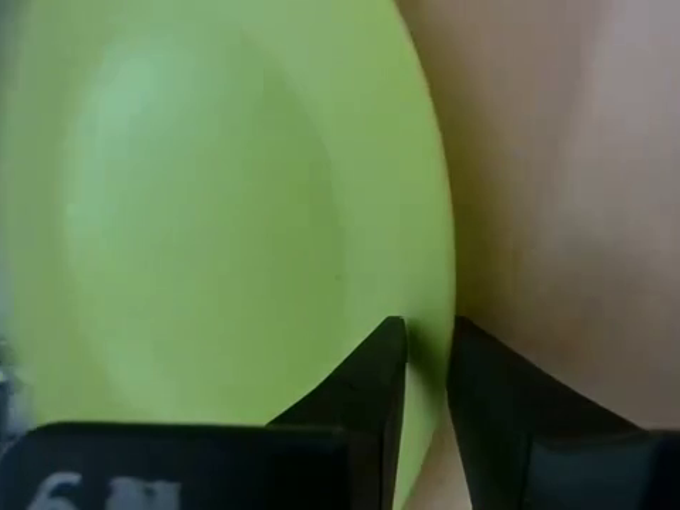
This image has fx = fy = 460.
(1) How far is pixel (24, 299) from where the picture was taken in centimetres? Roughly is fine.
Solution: 21
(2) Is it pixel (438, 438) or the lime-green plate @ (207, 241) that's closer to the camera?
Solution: pixel (438, 438)
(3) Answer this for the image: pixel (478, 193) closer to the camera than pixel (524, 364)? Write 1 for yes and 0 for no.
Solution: 0
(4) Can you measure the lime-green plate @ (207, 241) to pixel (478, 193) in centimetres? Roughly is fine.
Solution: 9
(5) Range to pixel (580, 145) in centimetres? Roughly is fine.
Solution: 9
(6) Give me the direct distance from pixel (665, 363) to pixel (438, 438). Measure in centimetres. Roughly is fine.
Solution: 6
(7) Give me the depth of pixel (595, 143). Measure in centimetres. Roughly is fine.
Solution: 9
